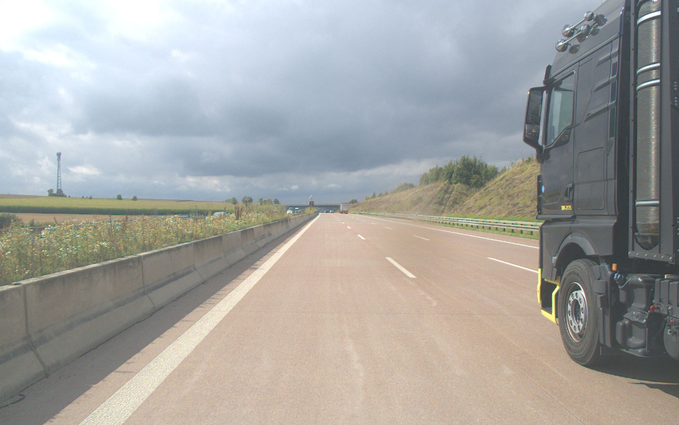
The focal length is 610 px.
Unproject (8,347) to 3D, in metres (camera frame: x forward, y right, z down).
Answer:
(5.11, -2.78, 1.08)

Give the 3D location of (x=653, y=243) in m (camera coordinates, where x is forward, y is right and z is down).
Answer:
(4.91, 2.53, 0.24)

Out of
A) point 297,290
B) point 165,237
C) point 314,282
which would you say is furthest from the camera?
point 314,282

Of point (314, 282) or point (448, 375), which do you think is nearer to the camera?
point (448, 375)

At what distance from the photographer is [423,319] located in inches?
340

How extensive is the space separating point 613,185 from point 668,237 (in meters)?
1.11

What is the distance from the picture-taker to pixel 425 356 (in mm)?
6473

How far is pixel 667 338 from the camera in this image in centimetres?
468

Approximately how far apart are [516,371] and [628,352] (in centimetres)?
104

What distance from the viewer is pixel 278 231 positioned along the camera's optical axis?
34006 millimetres

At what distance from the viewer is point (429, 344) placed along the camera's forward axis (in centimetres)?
702

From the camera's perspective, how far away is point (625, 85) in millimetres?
5671

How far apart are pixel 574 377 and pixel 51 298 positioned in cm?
512

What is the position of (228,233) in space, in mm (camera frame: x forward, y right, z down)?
(17076, -3115, 565)

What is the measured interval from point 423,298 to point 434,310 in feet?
3.62

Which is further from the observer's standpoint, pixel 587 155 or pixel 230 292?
pixel 230 292

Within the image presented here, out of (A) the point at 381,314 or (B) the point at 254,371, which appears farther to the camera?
(A) the point at 381,314

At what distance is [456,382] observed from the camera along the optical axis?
552cm

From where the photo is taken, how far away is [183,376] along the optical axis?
560cm

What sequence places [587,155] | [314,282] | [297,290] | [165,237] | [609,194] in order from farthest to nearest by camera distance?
[314,282], [297,290], [165,237], [587,155], [609,194]

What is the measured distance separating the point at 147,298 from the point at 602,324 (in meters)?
6.10

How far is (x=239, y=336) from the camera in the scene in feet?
24.1

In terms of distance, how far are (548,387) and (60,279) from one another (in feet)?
15.9
